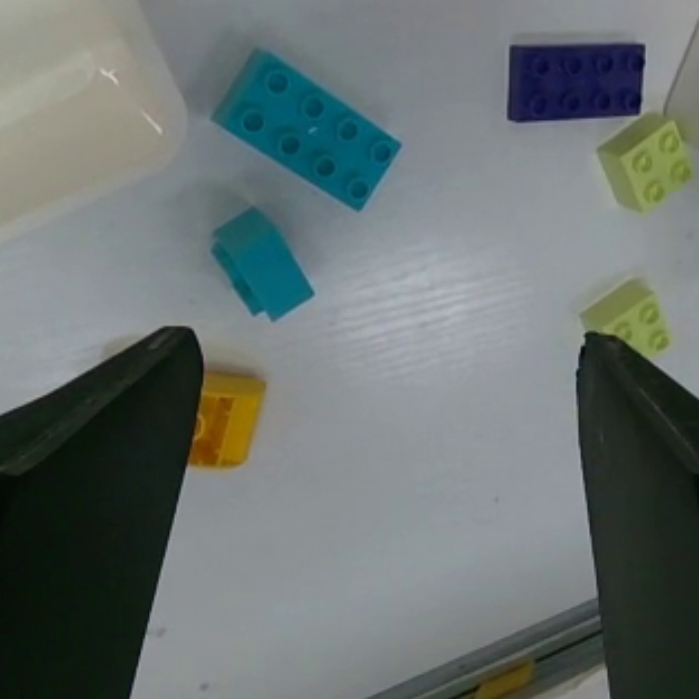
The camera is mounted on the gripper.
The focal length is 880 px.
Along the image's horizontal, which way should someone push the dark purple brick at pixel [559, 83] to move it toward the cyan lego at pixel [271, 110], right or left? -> Left
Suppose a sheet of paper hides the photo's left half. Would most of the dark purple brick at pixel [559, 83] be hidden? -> No
